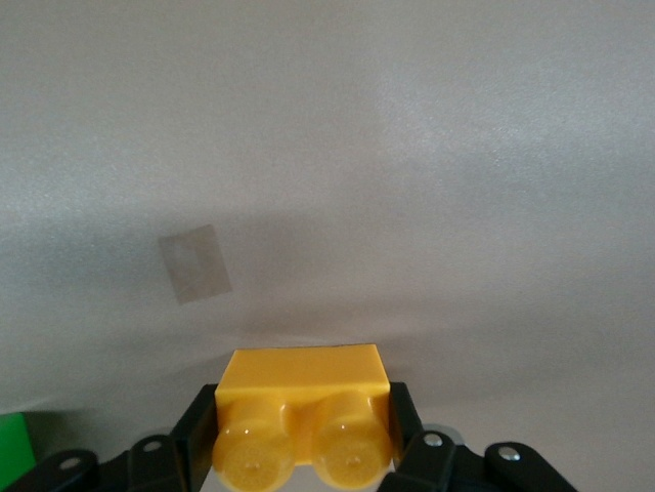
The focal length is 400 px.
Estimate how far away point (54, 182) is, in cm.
15.6
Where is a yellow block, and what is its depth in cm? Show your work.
Location: (310, 405)
Endpoints: (219, 421), (387, 415)
Size in pixels = √((387 − 219)² + (421 − 415)²) = 168 px
Real size ≈ 5.8 cm
Depth = focal length × real size / size in pixels = 400 × 5.8 / 168 = 13.8 cm
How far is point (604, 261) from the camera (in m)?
0.174
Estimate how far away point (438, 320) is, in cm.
17.3
